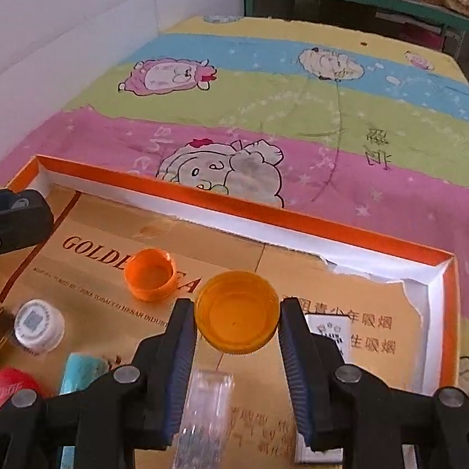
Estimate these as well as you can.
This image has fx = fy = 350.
**Question:** If the small orange cap near (150, 273) were pushed to the right in the image, would it end up nearer the photo's centre?
**Answer:** yes

**Question:** Does nudging the wide orange lid toward the right edge of the picture mean closing in on the small orange cap near (150, 273) sideways?
**Answer:** no

**Question:** To stretch a string straight from the camera to one object, which needs the longer string, the wide orange lid or the small orange cap near (150, 273)?
**Answer:** the small orange cap

